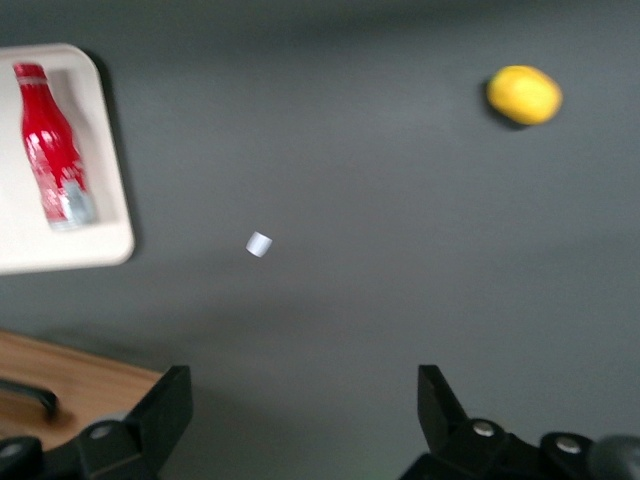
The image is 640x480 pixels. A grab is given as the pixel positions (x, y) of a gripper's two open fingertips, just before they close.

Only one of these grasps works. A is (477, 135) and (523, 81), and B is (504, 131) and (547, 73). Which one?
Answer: B

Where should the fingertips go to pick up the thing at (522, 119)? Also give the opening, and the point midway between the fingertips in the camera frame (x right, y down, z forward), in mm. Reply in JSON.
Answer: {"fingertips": [[498, 123], [536, 69]], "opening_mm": 75, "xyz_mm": [235, -176, 466]}

